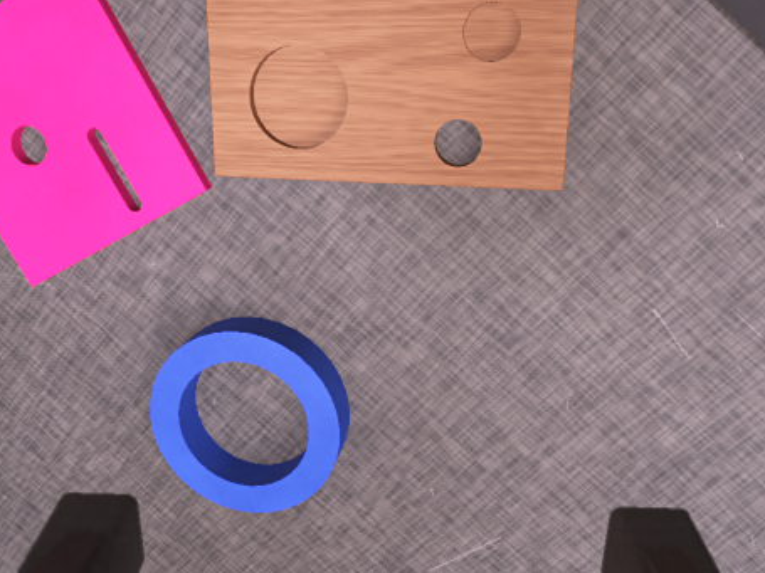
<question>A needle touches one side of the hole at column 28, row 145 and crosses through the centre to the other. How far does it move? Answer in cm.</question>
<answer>approximately 2.2 centimeters</answer>
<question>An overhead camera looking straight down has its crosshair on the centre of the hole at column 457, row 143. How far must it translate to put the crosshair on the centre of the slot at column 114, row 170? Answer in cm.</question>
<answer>approximately 18.4 centimeters</answer>
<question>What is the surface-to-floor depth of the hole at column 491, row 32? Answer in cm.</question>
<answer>approximately 0.5 centimeters</answer>
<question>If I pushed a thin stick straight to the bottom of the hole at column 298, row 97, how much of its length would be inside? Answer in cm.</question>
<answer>approximately 0.7 centimeters</answer>
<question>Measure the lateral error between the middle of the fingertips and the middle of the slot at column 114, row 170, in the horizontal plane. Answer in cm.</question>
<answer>approximately 20.2 centimeters</answer>
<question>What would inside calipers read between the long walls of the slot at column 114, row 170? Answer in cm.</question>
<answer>approximately 0.9 centimeters</answer>
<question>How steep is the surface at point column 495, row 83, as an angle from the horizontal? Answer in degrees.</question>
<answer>approximately 0 degrees</answer>
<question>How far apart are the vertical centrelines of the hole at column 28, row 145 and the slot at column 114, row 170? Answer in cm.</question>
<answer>approximately 5.1 centimeters</answer>
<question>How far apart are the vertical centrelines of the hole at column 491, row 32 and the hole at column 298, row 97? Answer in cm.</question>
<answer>approximately 9.9 centimeters</answer>
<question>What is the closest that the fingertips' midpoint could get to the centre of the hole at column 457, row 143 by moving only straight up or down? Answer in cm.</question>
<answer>approximately 2.2 centimeters</answer>
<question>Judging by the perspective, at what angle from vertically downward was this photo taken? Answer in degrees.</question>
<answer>approximately 21 degrees</answer>
